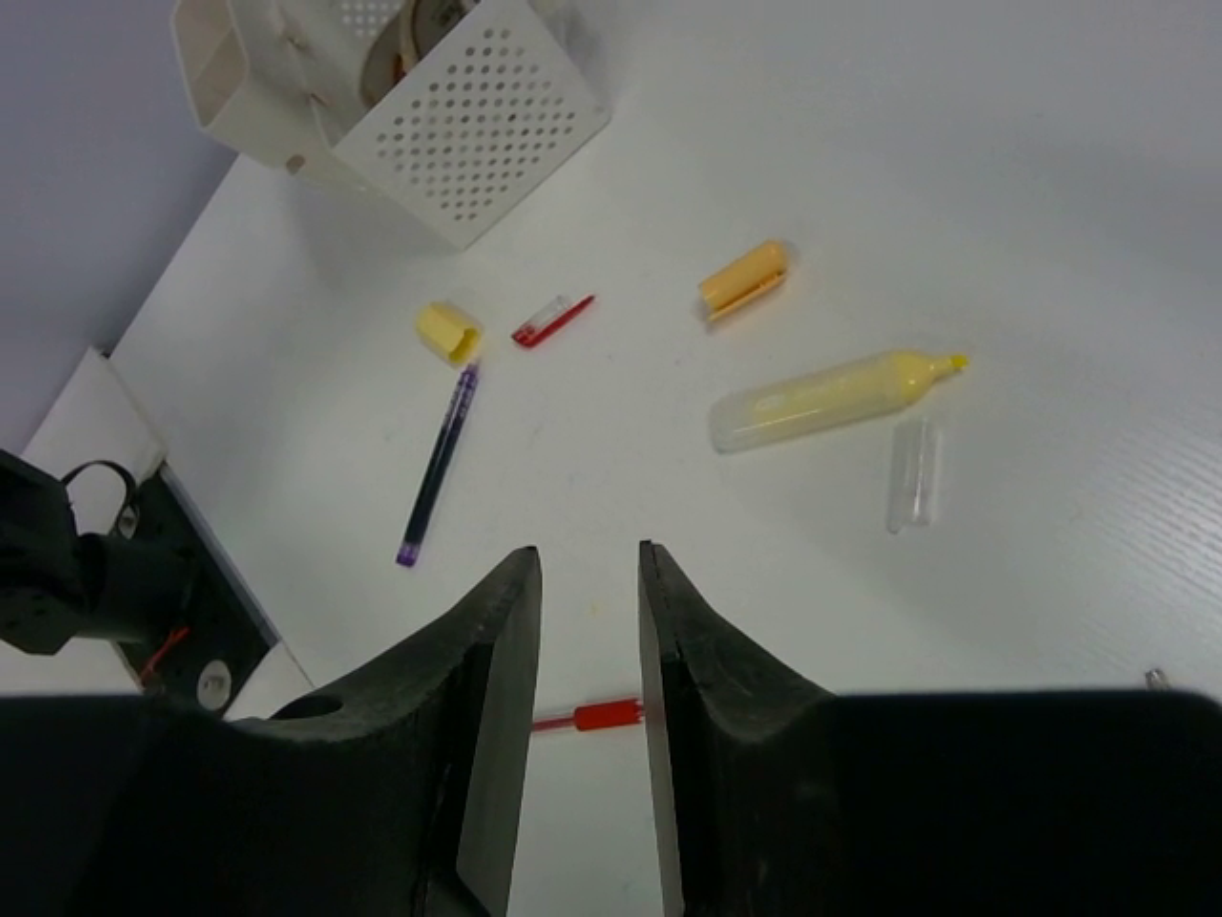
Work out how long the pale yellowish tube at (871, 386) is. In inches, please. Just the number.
4.2
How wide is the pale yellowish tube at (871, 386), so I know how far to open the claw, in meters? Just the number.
0.022
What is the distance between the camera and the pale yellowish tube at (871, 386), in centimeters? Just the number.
29.8
